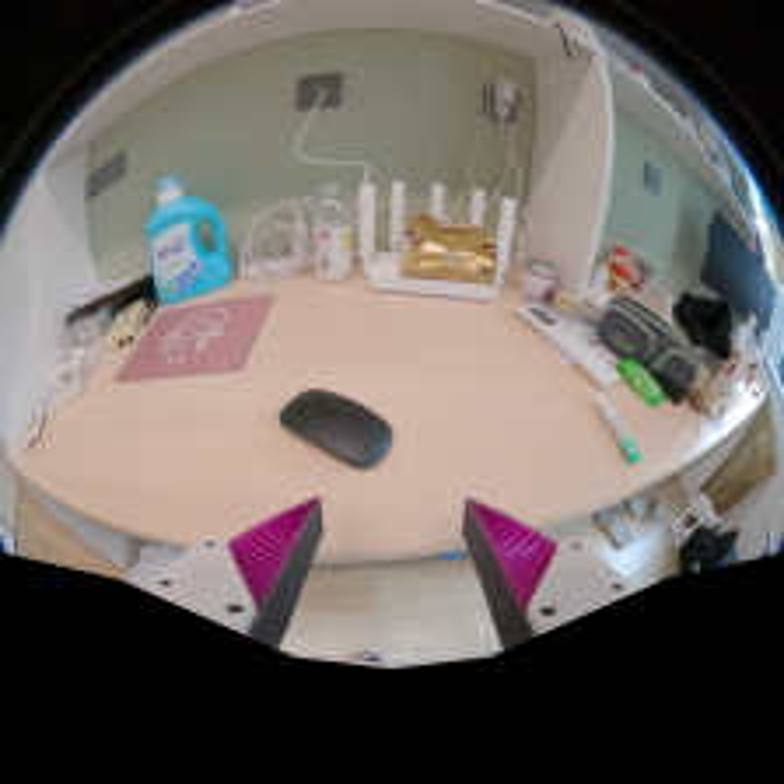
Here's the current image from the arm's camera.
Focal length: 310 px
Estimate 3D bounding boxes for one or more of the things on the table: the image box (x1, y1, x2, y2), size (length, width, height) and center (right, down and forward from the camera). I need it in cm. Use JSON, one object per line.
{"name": "black computer mouse", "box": [280, 388, 392, 469], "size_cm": [10.4, 5.2, 2.1], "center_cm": [-5.2, 3.3, 28.2]}

